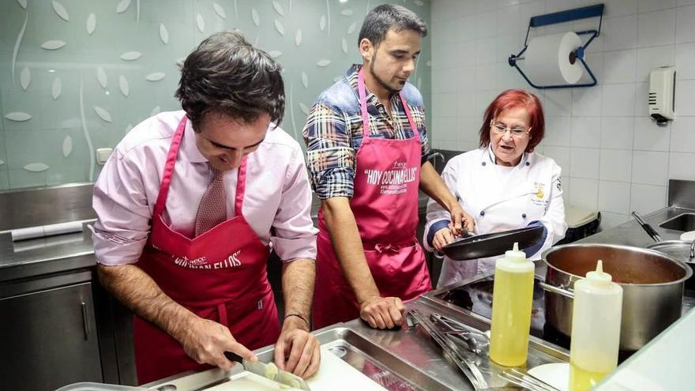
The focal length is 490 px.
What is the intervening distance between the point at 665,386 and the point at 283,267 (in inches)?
41.4

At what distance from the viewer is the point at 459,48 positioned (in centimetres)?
338

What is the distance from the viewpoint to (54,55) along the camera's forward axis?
222 cm

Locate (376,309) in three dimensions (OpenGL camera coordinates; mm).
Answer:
(67, -263, -1130)

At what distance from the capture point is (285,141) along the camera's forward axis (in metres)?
1.32

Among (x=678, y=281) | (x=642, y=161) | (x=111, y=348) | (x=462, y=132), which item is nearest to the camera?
(x=678, y=281)

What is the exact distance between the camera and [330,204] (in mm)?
1465

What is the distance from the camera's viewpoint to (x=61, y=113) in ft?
7.44

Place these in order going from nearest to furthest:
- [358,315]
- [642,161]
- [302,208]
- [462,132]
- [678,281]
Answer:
[678,281], [302,208], [358,315], [642,161], [462,132]

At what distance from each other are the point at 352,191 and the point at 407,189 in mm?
286

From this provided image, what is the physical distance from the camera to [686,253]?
1602mm

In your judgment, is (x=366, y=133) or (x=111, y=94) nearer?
(x=366, y=133)

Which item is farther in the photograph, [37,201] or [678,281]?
[37,201]

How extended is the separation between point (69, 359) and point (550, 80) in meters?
2.66

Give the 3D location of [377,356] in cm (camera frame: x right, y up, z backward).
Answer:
(6, -33, -101)

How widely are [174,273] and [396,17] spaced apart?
39.7 inches

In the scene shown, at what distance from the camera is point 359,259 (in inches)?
55.9

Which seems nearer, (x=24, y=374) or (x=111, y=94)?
(x=24, y=374)

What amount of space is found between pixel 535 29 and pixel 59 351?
2937 millimetres

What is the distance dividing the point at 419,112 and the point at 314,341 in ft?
3.55

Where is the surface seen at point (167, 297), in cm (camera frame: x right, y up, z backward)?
(-43, -24, -115)

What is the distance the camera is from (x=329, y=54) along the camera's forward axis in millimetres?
3084

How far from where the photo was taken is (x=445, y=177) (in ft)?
6.86
